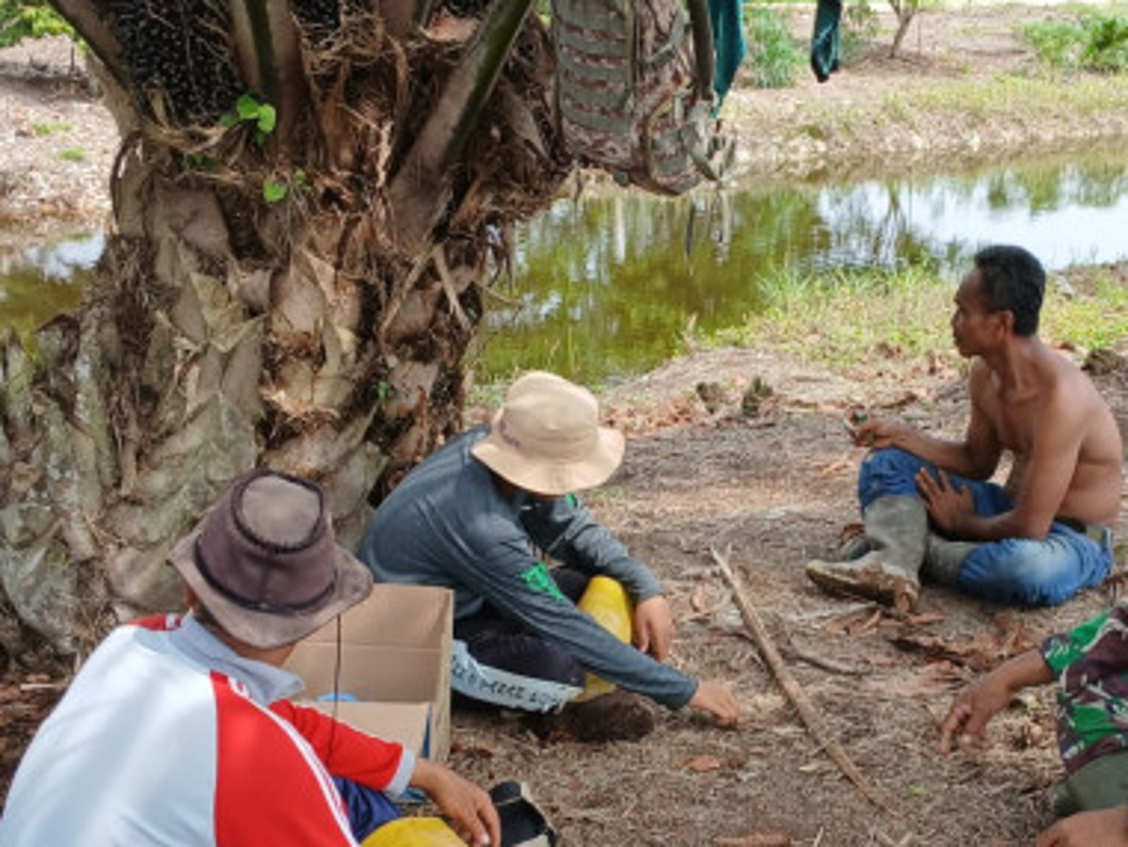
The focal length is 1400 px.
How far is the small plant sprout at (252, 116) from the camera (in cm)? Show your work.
Endpoints: (232, 106), (274, 131)
Physical size ≈ 12.6 cm
Apparent size = √((274 - 232)² + (131 - 106)²) = 49 px
Distance from the camera = focal length · physical size / apparent size = 1400 · 12.6 / 49 = 360.0 cm
